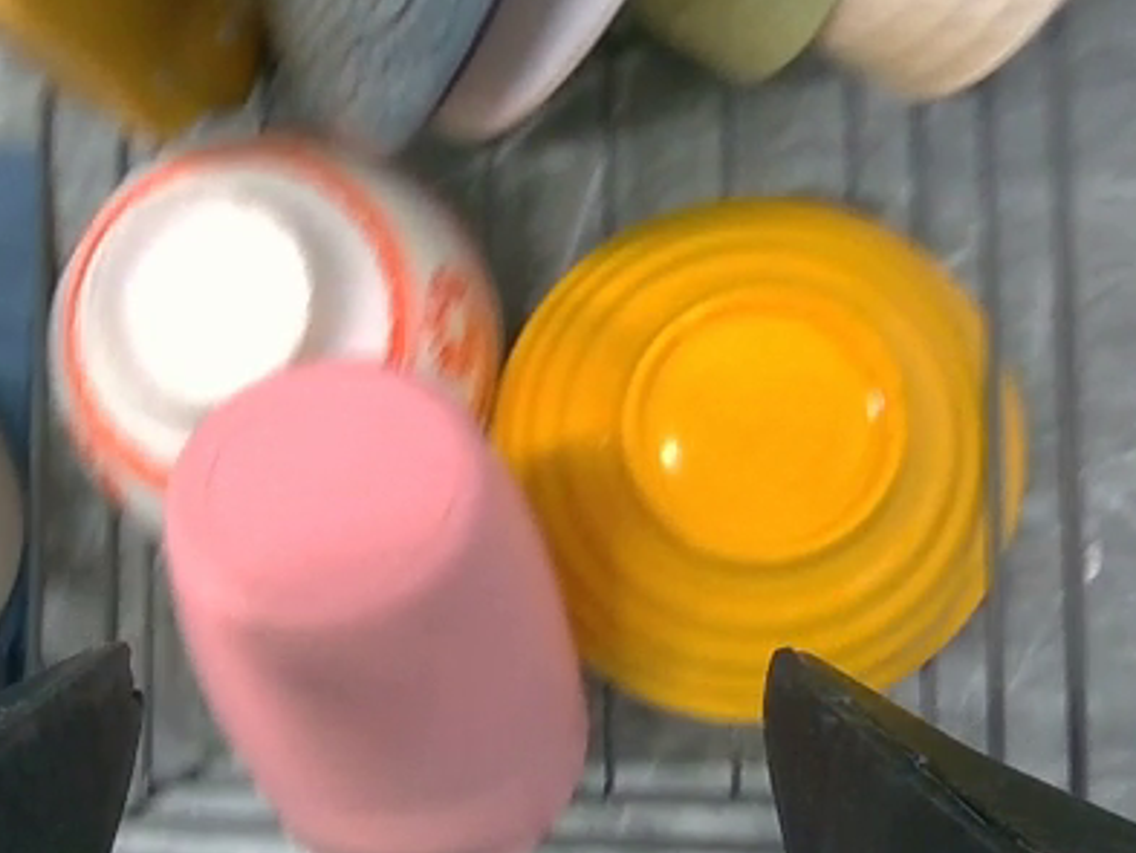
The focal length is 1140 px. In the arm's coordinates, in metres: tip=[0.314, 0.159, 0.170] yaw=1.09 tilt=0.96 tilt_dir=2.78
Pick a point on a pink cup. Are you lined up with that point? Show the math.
Pink cup: at (368, 608)
Spot straight below the gripper: (506, 662)
Offset right in the image: about -0.019 m
Offset up in the image: about 0.010 m
Image right, in the arm's axes = (cos(yaw), sin(yaw)) = (cos(1.09), sin(1.09)) = (0.462, 0.887)
Image up, in the arm's axes = (-sin(yaw), cos(yaw)) = (-0.887, 0.462)
Move = offset right * image right + offset up * image up = -0.019 * (0.462, 0.887) + 0.010 * (-0.887, 0.462) = (-0.018, -0.012) m
New position = tip + move = (0.314, 0.159) + (-0.018, -0.012) = (0.296, 0.147) m
Distance to move = sqrt((-0.018)^2 + (-0.012)^2) = 0.022 m
Lined up (within 0.02 m)? 0.022 >= 0.02, so no
